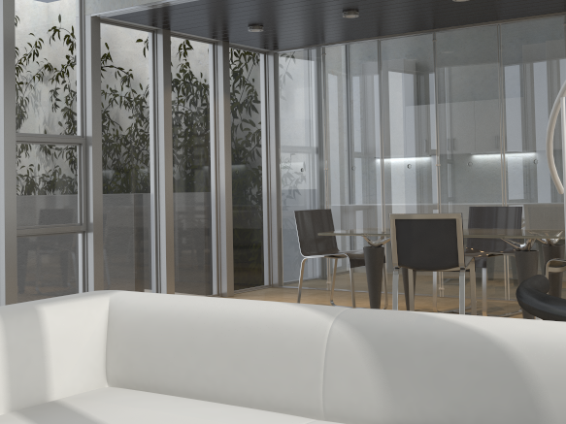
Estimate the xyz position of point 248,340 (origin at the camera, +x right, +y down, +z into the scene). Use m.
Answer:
(-0.12, 0.45, 3.08)

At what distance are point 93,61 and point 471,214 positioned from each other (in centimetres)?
367

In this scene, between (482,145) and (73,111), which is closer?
(73,111)

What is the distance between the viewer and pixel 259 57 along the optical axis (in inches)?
384

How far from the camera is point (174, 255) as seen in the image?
8602 mm

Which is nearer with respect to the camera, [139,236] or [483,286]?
[483,286]

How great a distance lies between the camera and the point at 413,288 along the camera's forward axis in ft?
23.0

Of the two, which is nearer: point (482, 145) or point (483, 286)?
point (483, 286)

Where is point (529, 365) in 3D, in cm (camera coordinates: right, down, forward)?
(71, 44, 249)

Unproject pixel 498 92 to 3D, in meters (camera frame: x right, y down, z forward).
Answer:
(2.10, -1.16, 8.28)

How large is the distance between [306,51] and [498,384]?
7351mm

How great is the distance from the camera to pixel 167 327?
3.31 metres

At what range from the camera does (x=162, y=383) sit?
130 inches

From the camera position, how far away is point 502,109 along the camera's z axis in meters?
8.27

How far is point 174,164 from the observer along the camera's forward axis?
8591 millimetres

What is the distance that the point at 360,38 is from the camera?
8996mm

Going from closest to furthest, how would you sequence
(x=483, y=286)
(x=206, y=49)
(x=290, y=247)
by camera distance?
1. (x=483, y=286)
2. (x=206, y=49)
3. (x=290, y=247)

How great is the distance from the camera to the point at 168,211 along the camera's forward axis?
8357 mm

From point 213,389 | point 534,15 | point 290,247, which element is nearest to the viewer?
point 213,389

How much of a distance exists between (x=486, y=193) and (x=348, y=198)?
157 centimetres

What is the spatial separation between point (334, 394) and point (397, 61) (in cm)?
648

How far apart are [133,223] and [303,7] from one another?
2575 millimetres

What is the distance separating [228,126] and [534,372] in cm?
689
